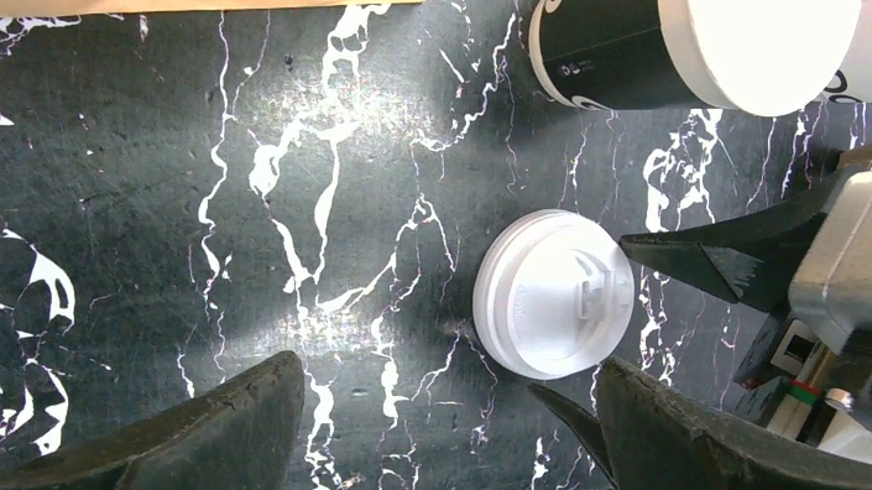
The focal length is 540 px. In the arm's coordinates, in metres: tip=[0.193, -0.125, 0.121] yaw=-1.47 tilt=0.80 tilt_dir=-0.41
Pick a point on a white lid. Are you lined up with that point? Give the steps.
White lid: pixel (555, 276)
Where the gripper would land if lowered vertically: (343, 294)
Offset right in the picture ≈ 0.107 m
Offset up in the picture ≈ 0.003 m
Picture right, in the arm's axes = (cos(yaw), sin(yaw)) = (cos(-1.47), sin(-1.47)) = (0.101, -0.995)
Picture up, in the arm's axes = (-sin(yaw), cos(yaw)) = (0.995, 0.101)
Move = offset right * picture right + offset up * picture up = 0.107 * (0.101, -0.995) + 0.003 * (0.995, 0.101) = (0.014, -0.106) m
Goal = tip + move = (0.193, -0.125) + (0.014, -0.106) = (0.207, -0.231) m
Distance to move = sqrt(0.014^2 + (-0.106)^2) = 0.107 m
Lined up (within 0.02 m)? 0.107 >= 0.02, so no
